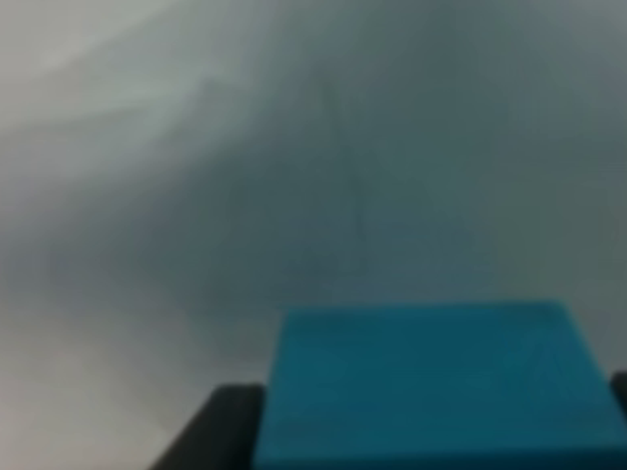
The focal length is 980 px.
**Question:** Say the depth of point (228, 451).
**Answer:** 0.112 meters

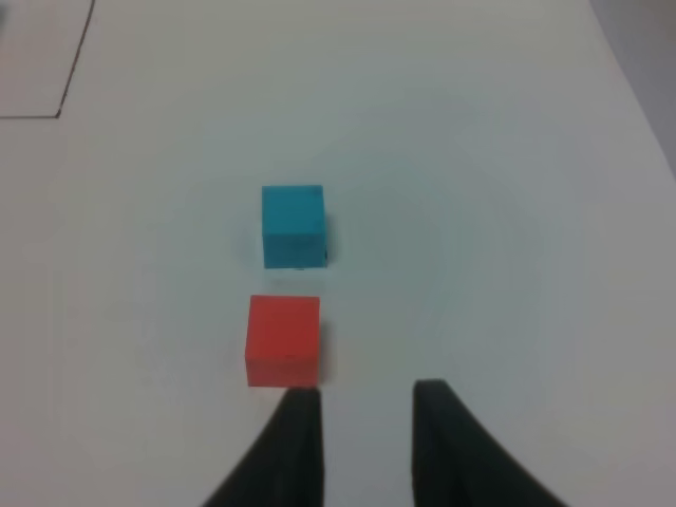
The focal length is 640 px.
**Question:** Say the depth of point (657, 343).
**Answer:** 0.416 meters

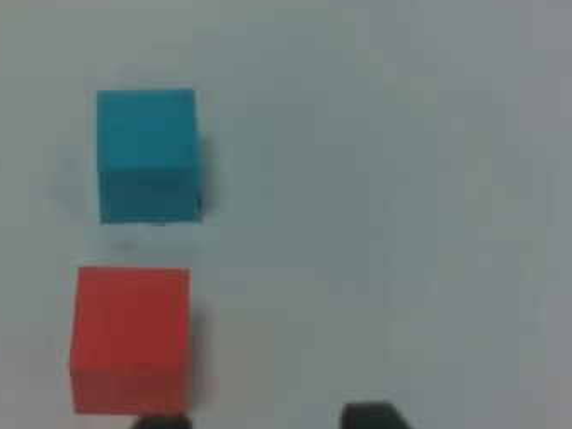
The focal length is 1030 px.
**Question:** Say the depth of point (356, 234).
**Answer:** 0.437 meters

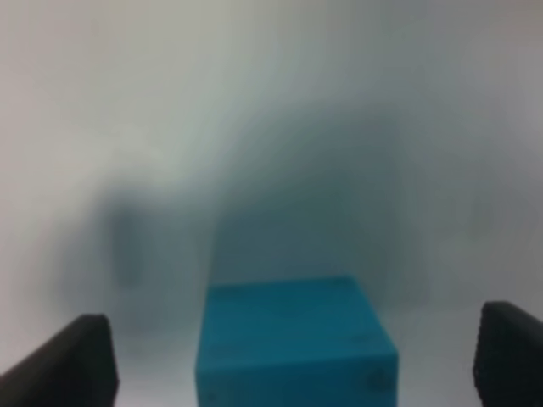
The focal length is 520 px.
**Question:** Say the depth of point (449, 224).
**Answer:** 0.135 meters

